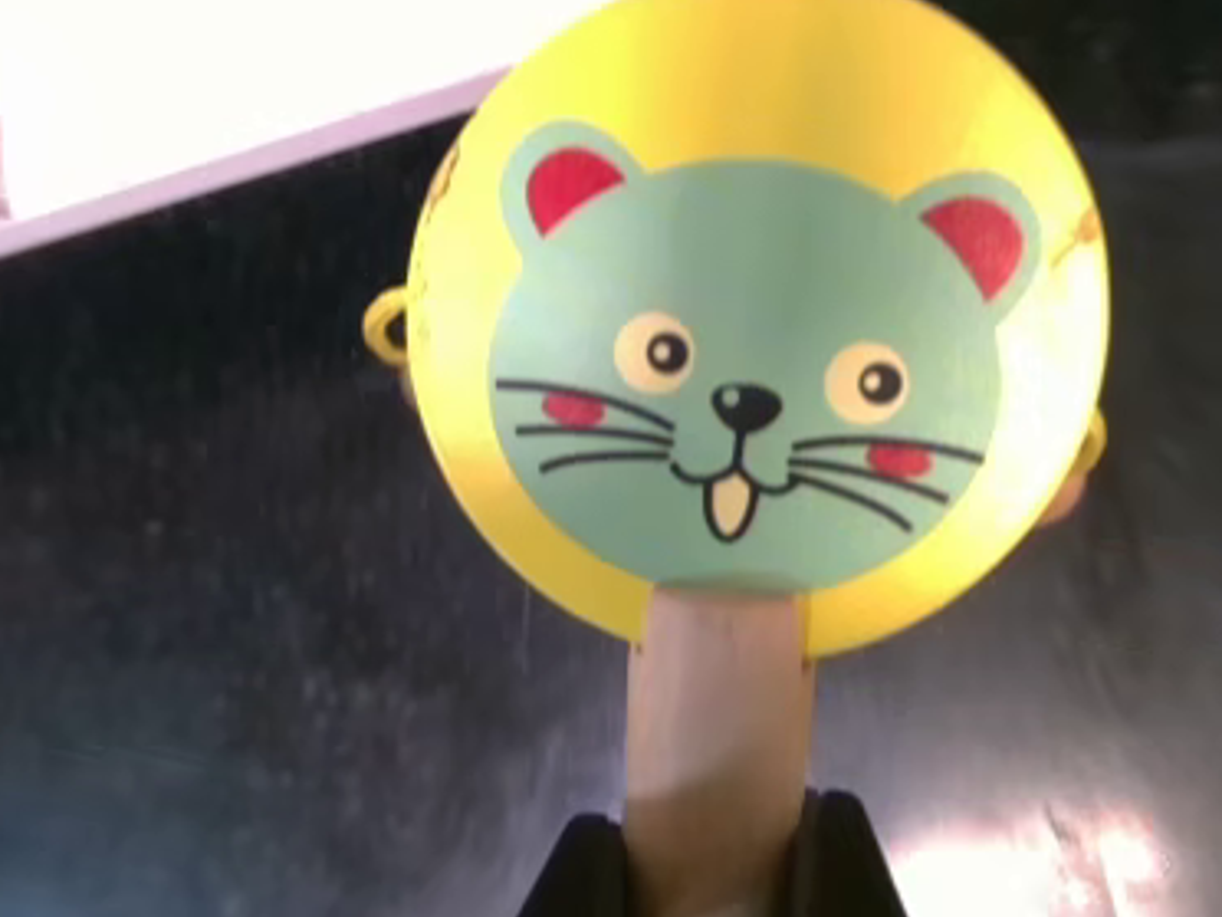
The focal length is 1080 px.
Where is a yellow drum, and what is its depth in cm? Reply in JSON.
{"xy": [747, 313], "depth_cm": 7.7}
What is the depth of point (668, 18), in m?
0.075
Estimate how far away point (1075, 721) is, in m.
0.234
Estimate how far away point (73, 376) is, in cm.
26.2
